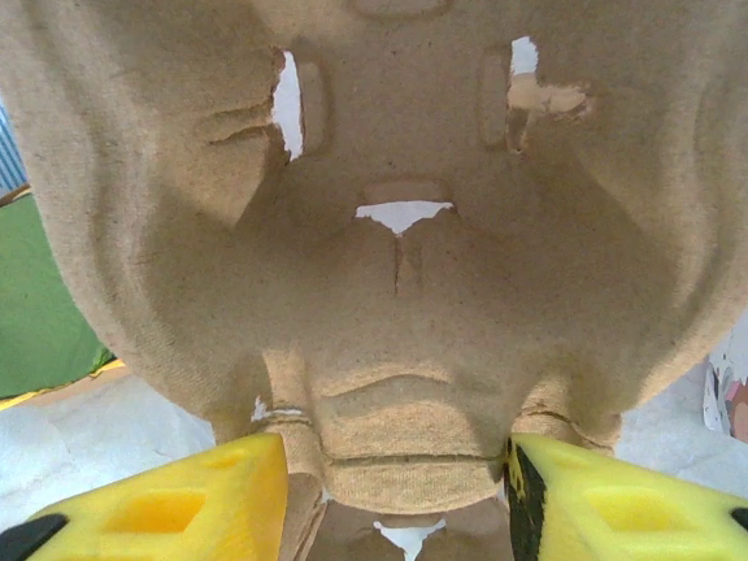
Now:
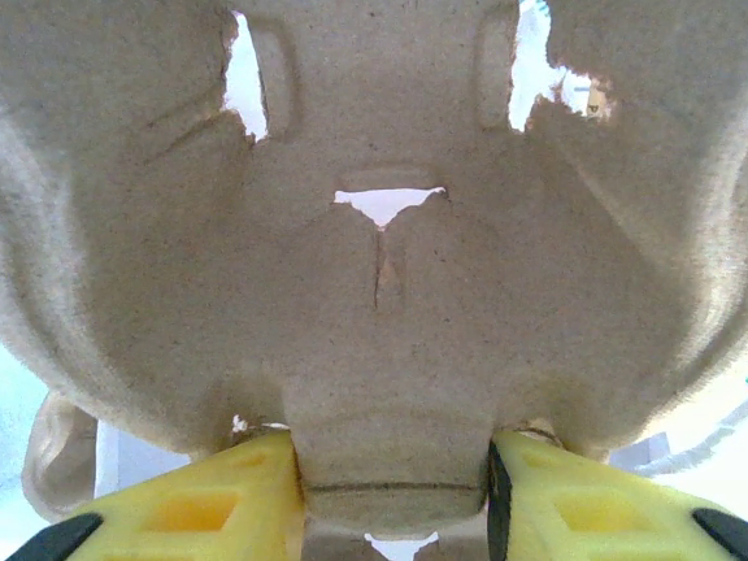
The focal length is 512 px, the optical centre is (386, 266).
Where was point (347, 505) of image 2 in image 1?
moved
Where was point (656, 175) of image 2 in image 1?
moved
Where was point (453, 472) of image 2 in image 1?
moved
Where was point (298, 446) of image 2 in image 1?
moved
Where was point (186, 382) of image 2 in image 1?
moved
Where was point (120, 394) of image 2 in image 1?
moved
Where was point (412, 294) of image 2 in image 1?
moved
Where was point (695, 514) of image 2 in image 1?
on the gripper
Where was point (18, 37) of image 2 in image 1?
moved
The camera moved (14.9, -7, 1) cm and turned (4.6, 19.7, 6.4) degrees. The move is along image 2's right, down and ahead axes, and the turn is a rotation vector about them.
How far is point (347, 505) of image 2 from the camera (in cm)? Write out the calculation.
In image 1: it moved, so can't triangulate
Estimated depth ≈ 8.2 cm
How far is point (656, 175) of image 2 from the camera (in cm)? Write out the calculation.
In image 1: it moved, so can't triangulate
Estimated depth ≈ 6.7 cm
